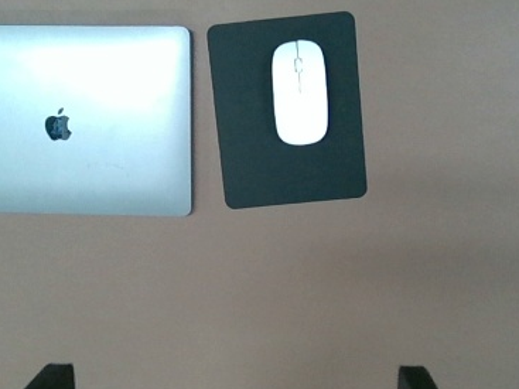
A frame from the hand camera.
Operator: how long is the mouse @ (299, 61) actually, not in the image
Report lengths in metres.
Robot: 0.114 m
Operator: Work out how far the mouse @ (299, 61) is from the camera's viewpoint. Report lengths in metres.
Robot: 0.596 m
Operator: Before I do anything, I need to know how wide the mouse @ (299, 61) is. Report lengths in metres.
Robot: 0.059 m
